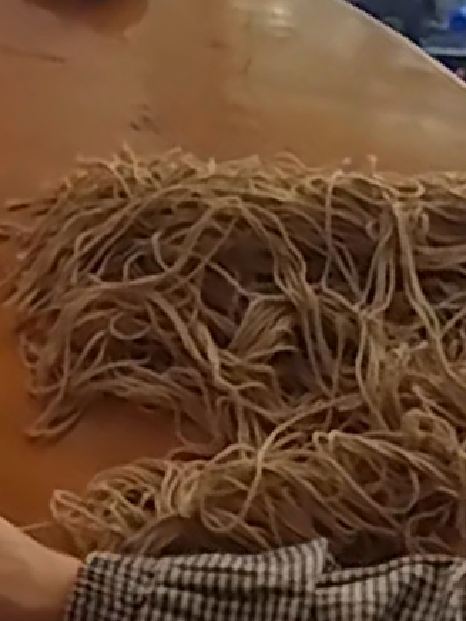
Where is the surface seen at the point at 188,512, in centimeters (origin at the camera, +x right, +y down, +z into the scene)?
(-1.8, 8.4, 42.4)

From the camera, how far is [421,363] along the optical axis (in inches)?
18.54

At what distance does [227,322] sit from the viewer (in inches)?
20.16

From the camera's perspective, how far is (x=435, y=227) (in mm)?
544

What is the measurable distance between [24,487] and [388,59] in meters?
0.378

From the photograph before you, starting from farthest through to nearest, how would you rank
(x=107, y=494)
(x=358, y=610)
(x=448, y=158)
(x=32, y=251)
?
(x=448, y=158), (x=32, y=251), (x=107, y=494), (x=358, y=610)

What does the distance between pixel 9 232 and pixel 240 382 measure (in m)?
0.185

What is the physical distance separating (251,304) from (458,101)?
9.70 inches

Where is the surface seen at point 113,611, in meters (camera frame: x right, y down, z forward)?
(-0.042, 0.105, 0.353)

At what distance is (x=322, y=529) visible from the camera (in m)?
0.424

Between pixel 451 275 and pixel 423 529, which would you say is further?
pixel 451 275

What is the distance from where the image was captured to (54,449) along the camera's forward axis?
1.593 ft

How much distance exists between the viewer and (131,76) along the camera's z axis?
0.697 meters

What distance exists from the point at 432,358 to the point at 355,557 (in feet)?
0.338

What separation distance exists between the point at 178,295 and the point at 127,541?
14.0 centimetres

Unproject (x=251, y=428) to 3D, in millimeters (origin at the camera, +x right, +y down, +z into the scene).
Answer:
(8, 54, 471)

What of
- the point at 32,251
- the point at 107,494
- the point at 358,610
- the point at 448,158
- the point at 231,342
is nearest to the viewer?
the point at 358,610

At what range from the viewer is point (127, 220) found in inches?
21.78

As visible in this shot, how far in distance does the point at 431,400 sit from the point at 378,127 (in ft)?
0.913

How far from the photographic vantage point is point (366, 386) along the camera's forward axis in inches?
18.18

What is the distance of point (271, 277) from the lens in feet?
1.723
